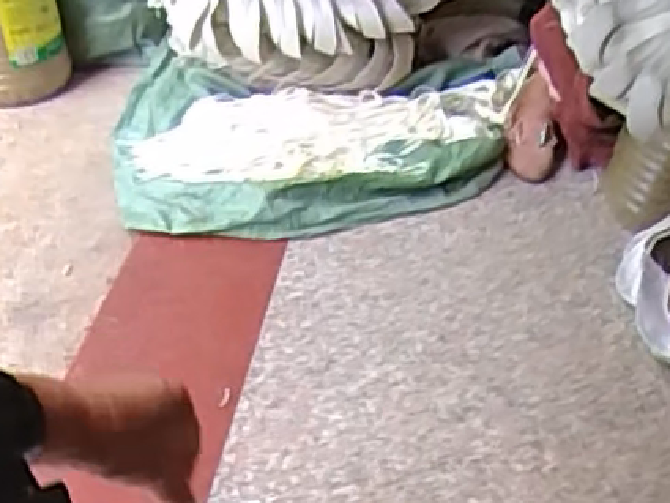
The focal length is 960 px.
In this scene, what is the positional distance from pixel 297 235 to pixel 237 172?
143mm

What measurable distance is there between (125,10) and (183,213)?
0.585 metres

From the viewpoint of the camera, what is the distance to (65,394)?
503 mm

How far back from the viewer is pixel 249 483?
3.511 ft

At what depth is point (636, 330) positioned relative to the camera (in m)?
1.295

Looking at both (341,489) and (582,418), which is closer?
(341,489)

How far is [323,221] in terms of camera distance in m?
1.442

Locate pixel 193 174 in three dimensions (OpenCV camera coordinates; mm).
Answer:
(-222, -118, 1503)

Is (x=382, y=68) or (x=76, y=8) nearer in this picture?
(x=382, y=68)

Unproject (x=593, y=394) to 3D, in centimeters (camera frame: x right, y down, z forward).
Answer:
(33.1, 18.5, 122.9)

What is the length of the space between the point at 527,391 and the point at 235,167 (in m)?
0.588

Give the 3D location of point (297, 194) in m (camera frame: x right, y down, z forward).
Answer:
(-0.058, -0.083, 1.443)

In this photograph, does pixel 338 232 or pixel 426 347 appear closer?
pixel 426 347

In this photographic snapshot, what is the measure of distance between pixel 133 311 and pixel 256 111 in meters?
0.502

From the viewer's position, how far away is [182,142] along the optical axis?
158.0 cm

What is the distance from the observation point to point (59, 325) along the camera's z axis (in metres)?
1.295

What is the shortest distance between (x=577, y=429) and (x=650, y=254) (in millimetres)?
307

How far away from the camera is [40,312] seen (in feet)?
4.285

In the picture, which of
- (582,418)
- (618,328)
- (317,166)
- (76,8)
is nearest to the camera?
(582,418)

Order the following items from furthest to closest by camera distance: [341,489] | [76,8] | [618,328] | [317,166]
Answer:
[76,8], [317,166], [618,328], [341,489]

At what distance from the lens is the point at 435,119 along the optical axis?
1590mm

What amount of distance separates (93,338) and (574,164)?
2.754 feet

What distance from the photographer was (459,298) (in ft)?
4.434
